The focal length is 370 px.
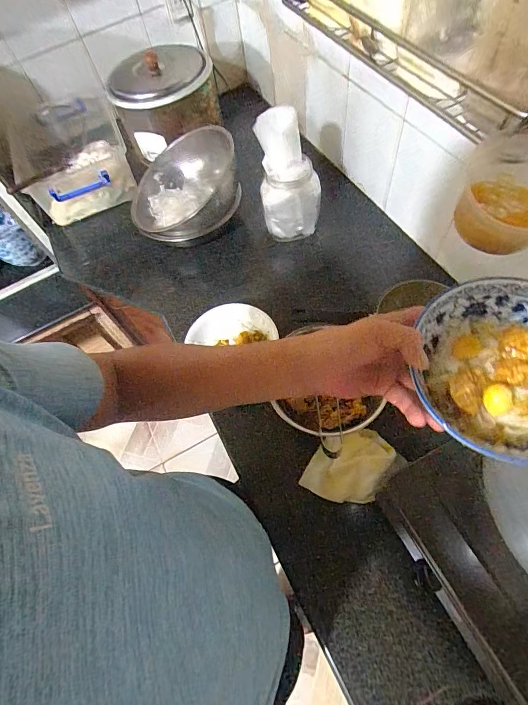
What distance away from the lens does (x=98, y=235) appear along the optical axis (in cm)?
105.9

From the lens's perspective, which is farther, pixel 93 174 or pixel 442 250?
pixel 93 174

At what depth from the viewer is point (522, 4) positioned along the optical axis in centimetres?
38.2

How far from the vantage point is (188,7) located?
1022mm

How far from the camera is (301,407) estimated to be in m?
0.732

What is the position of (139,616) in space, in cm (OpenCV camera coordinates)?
(-7.4, 15.6, 22.0)

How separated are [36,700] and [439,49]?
28.46 inches

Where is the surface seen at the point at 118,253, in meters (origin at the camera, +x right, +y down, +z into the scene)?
(-0.407, -0.276, 1.039)

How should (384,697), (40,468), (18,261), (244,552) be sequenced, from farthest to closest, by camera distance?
(18,261) > (384,697) > (244,552) > (40,468)

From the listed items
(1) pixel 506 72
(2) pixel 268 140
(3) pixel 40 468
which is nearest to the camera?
(3) pixel 40 468

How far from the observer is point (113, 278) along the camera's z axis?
101.7cm

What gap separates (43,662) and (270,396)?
0.272 m

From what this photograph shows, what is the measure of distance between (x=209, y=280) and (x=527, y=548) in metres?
0.811

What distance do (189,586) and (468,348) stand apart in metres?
0.327

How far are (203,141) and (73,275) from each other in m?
0.507

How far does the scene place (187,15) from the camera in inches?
41.78

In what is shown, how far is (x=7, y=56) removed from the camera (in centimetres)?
104.4

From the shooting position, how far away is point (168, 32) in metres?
1.145

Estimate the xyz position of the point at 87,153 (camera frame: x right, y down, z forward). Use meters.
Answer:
(-0.529, -0.595, 1.115)

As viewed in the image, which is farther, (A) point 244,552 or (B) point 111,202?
(B) point 111,202

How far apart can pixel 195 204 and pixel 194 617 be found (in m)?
0.920

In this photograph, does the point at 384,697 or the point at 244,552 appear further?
the point at 384,697

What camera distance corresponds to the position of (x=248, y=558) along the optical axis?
0.370m
